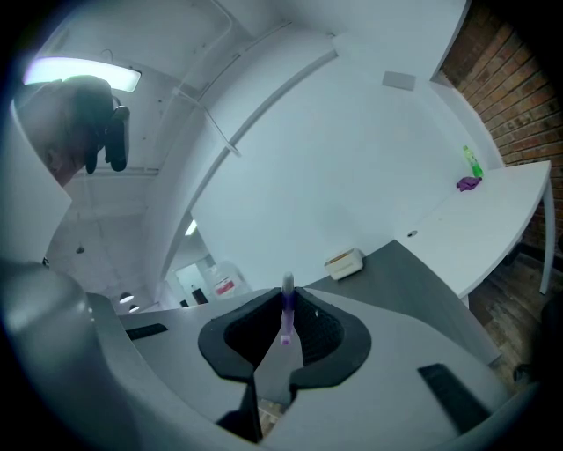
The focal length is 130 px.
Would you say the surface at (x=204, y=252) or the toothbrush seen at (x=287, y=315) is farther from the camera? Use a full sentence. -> As for the surface at (x=204, y=252) and the toothbrush seen at (x=287, y=315), the farther away is the surface at (x=204, y=252).
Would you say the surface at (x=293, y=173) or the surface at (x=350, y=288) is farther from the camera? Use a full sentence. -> As for the surface at (x=293, y=173) and the surface at (x=350, y=288), the farther away is the surface at (x=293, y=173).
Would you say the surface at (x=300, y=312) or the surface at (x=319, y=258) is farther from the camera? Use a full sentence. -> As for the surface at (x=300, y=312) and the surface at (x=319, y=258), the farther away is the surface at (x=319, y=258).
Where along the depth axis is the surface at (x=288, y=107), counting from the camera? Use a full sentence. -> The surface at (x=288, y=107) sits 28.9 in from the camera.
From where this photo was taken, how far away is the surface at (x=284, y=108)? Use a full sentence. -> From the viewpoint of this photo, the surface at (x=284, y=108) is 29.4 in away.
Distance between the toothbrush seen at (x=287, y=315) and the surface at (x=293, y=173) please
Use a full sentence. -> The actual distance between the toothbrush seen at (x=287, y=315) and the surface at (x=293, y=173) is close to 31.5 in.
